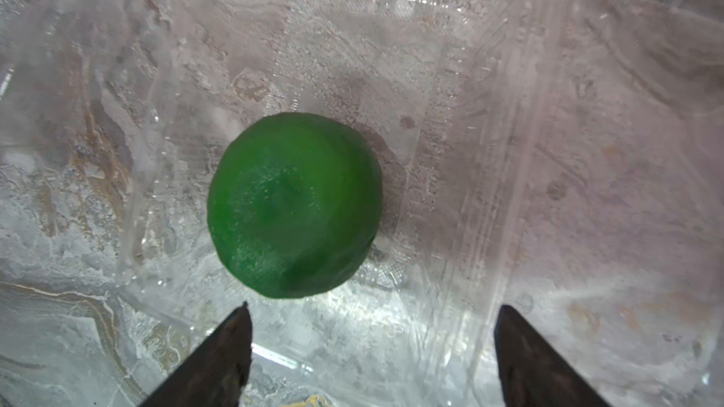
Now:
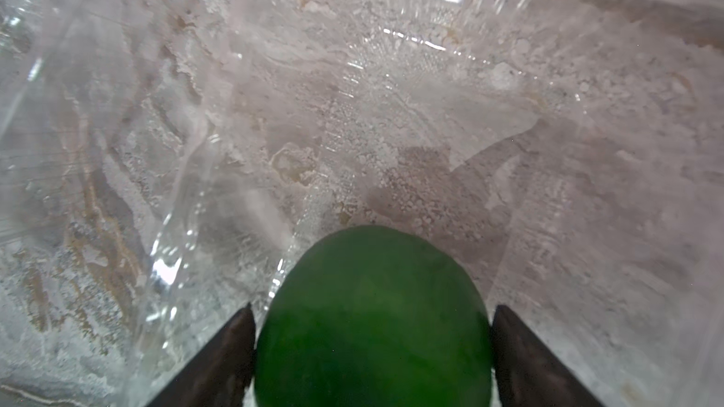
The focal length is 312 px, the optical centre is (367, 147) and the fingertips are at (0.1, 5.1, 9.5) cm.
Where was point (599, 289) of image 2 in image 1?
[479, 163]
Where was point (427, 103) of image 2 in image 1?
[349, 31]
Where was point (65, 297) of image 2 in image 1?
[70, 206]
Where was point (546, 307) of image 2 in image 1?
[440, 180]
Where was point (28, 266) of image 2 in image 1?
[40, 184]
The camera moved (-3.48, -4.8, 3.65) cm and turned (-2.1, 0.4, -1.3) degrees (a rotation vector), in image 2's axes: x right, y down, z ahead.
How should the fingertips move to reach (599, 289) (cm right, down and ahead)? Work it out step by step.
Same point in image 1: (479, 163)
Lens distortion: small
Without the rotation = (479, 163) rotated by (2.1, -0.4, 1.3) degrees = (476, 154)
Shift in y = 154 - 289 = -135 px
Pixels from centre = 154 - 147 = 7 px
Depth = (focal length * move down - pixels from centre * move ahead) / shift = (312 * (-4.8) - 7 * 3.65) / (-135) = (-1497.6 - 25.55) / (-135) = -1523.15 / (-135) = 11.3 cm
Right of the camera ~ 8.4 cm
Down from the camera ~ 4.8 cm
Offset = (right, down, depth) - fingertips = (8.4, 4.8, 11.3) - (0.1, 5.1, 9.5) = (8.3, -0.3, 1.8) cm
Would closing now pinch that exact spot? no
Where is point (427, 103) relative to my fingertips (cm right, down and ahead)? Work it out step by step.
Same point in image 1: (349, 31)
Lens distortion: small
Without the rotation = (349, 31) rotated by (2.1, -0.4, 1.3) degrees = (349, 17)
Shift in y = 17 - 103 = -86 px
Pixels from centre = 17 - 147 = -130 px
Depth = (focal length * move down - pixels from centre * move ahead) / shift = (312 * (-4.8) - (-130) * 3.65) / (-86) = (-1497.6 - (-474.5)) / (-86) = -1023.1 / (-86) = 11.9 cm
Right of the camera ~ 2.3 cm
Down from the camera ~ -1.5 cm
Offset = (right, down, depth) - fingertips = (2.3, -1.5, 11.9) - (0.1, 5.1, 9.5) = (2.2, -6.6, 2.4) cm
Would closing now pinch that exact spot? no
